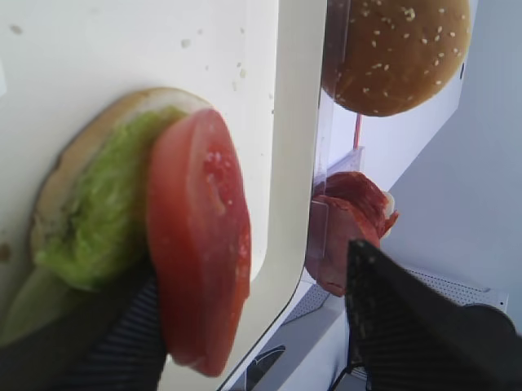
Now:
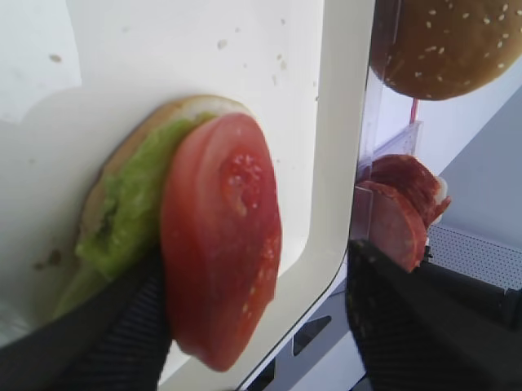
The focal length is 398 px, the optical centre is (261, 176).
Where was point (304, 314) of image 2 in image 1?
[265, 330]
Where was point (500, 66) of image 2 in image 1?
[438, 83]
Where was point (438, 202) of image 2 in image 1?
[387, 216]
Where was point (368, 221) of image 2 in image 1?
[323, 234]
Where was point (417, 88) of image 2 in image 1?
[364, 104]
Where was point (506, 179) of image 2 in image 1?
[436, 212]
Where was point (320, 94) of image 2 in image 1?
[276, 107]
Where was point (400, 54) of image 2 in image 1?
[349, 72]
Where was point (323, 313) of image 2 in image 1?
[277, 343]
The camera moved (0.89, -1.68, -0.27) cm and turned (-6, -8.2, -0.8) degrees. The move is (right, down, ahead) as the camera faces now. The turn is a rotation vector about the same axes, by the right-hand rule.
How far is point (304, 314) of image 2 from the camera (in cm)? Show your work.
Same point in image 1: (265, 330)
Lens distortion: small
Corrected for the turn = (265, 330) rotated by (6, 8.2, 0.8) degrees = (320, 286)
Disparity in y = 286 − 314 = -28 px
Pixels from centre = 286 − 176 = 110 px
Depth = (focal length × move down − pixels from centre × move ahead) / disparity = (398 × (-1.68) − 110 × (-0.27)) / (-28) = (-668.64 − (-29.7)) / (-28) = -638.94 / (-28) = 22.8 cm
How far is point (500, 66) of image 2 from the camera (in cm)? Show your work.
Same point in image 1: (438, 83)
Lens distortion: small
Corrected for the turn = (438, 83) rotated by (6, 8.2, 0.8) degrees = (521, 31)
Disparity in y = 31 − 66 = -35 px
Pixels from centre = 31 − 176 = -145 px
Depth = (focal length × move down − pixels from centre × move ahead) / disparity = (398 × (-1.68) − (-145) × (-0.27)) / (-35) = (-668.64 − 39.15) / (-35) = -707.79 / (-35) = 20.2 cm
